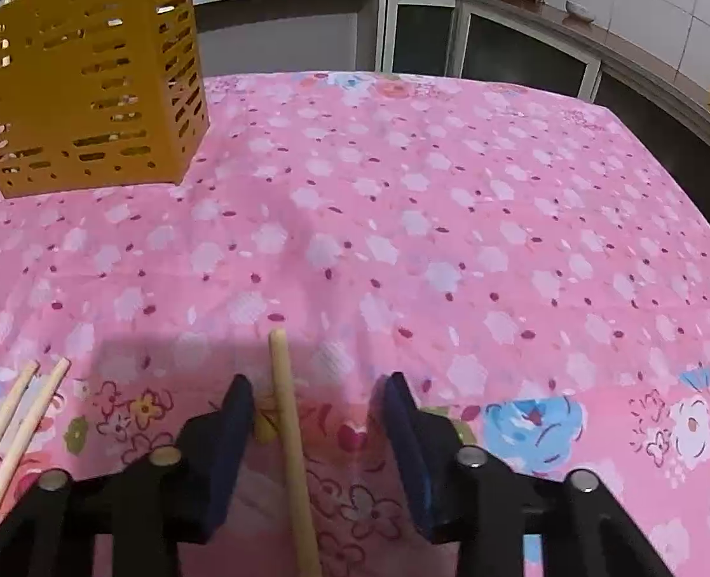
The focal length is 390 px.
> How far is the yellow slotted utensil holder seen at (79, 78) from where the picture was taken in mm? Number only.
142
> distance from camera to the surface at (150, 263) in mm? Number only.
158
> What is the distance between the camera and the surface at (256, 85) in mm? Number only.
282
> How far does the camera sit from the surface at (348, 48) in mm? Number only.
1059
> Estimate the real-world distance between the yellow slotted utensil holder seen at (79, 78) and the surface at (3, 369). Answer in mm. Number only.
148
